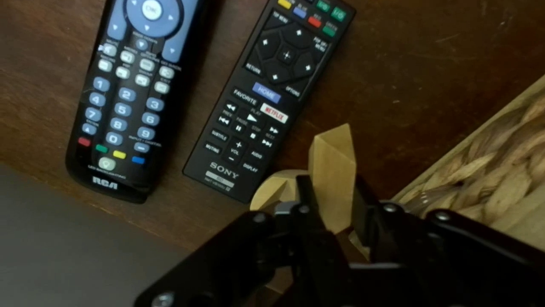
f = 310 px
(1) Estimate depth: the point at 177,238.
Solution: around 0.216 meters
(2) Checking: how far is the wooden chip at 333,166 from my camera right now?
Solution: around 0.158 meters
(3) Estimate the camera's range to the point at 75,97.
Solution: around 0.187 meters
